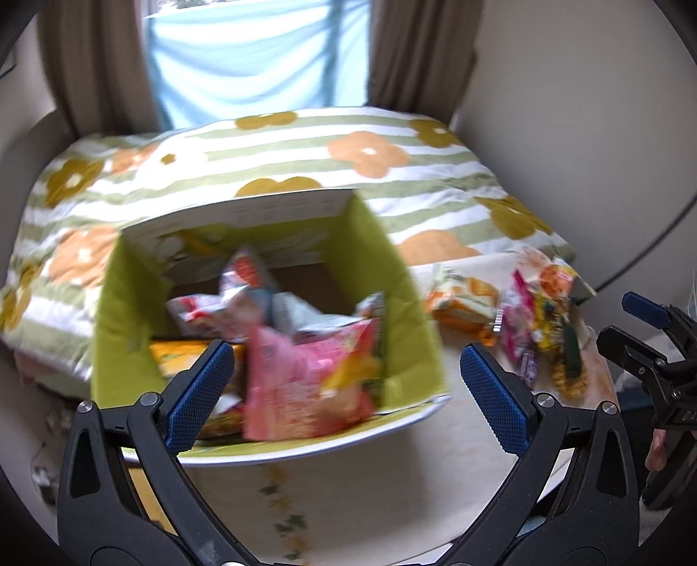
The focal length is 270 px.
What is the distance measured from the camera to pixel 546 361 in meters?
0.339

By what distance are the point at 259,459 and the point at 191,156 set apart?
3.342ft

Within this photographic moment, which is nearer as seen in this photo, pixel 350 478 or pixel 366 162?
pixel 350 478

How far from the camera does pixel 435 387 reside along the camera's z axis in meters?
0.200

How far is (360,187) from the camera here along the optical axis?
82.2 centimetres

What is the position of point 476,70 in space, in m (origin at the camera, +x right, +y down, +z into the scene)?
(0.669, -1.027, 0.994)

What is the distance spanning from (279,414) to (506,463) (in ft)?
1.036

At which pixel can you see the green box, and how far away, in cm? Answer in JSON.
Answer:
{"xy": [410, 331], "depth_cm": 24.9}

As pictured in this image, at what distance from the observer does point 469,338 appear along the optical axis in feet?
1.181

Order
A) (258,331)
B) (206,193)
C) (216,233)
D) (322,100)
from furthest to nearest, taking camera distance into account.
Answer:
(322,100) > (206,193) > (216,233) > (258,331)

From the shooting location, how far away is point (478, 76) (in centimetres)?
100.5

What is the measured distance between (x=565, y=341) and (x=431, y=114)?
1418 mm

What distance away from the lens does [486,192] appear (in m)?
0.856

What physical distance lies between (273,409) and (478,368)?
0.587 feet

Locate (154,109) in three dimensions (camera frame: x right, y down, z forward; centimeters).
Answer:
(-95.8, -78.5, 89.2)

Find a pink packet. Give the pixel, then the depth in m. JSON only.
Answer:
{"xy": [305, 392], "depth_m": 0.190}

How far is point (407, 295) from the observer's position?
10.08 inches

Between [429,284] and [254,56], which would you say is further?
[254,56]

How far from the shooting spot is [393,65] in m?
1.056
